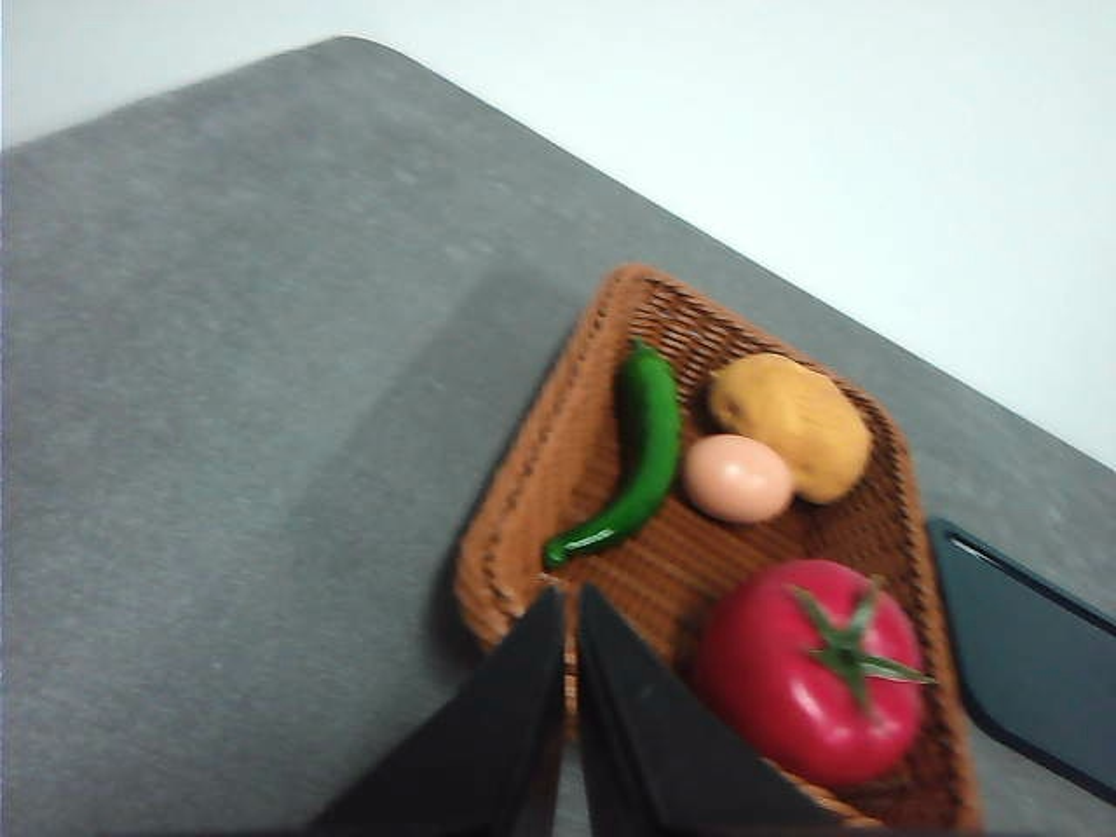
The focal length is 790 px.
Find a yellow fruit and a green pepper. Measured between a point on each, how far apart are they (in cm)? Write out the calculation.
Yellow fruit: pixel (769, 400), depth: about 41.3 cm
Green pepper: pixel (649, 393), depth: about 40.4 cm
Difference in the image plane: about 6.4 cm
Depth difference = 41.3 - 40.4 = 0.9 cm
Straight-line distance = sqrt(difference in the image plane^2 + depth difference^2) = sqrt(6.4^2 + 0.9^2) = 6.5 cm
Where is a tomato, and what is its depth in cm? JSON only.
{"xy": [827, 714], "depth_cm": 26.2}
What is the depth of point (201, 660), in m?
0.246
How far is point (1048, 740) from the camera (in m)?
0.418
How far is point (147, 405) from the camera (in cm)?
30.4
